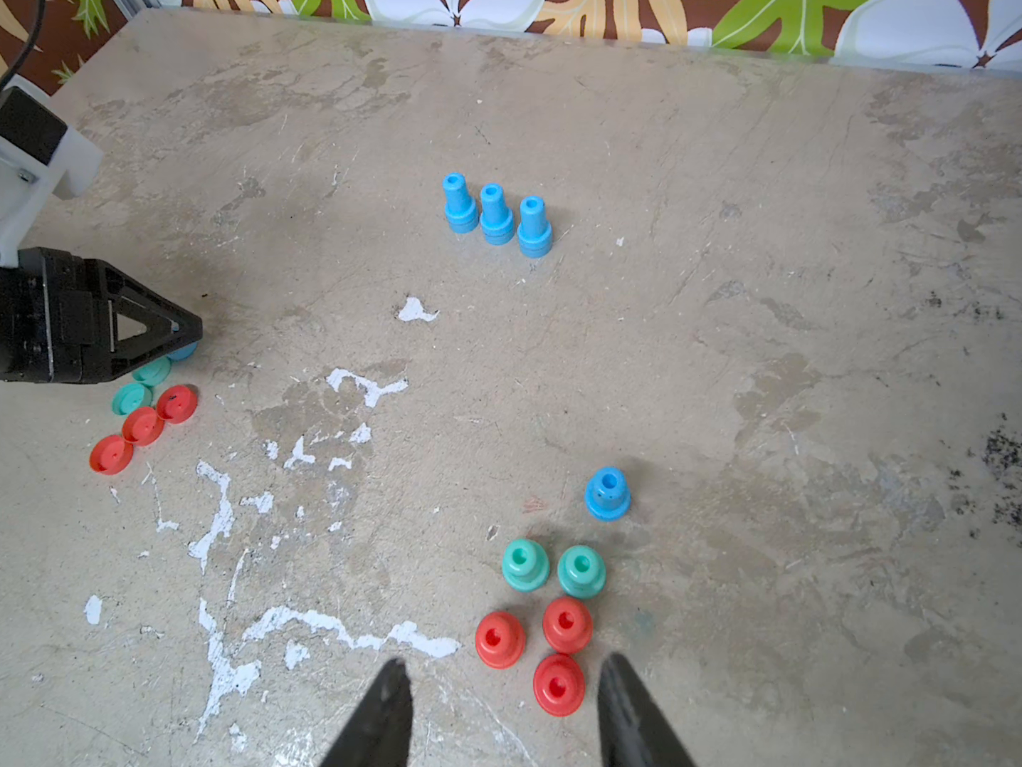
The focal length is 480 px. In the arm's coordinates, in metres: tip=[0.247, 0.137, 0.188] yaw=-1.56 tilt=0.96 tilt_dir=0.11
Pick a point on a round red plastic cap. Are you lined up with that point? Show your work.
Round red plastic cap: pixel (500, 637)
Where the gripper would land if it went straight down: (544, 684)
Offset right in the picture ~ -0.021 m
Offset up in the picture ~ 0.018 m
Picture right, in the arm's axes = (cos(yaw), sin(yaw)) = (cos(-1.56), sin(-1.56)) = (0.011, -1.000)
Picture up, in the arm's axes = (-sin(yaw), cos(yaw)) = (1.000, 0.011)
Move = offset right * picture right + offset up * picture up = -0.021 * (0.011, -1.000) + 0.018 * (1.000, 0.011) = (0.018, 0.021) m
New position = tip + move = (0.247, 0.137) + (0.018, 0.021) = (0.265, 0.158) m
Distance to move = sqrt(0.018**2 + 0.021**2) = 0.028 m
Lined up (within 0.02 m)? 0.028 >= 0.02, so no
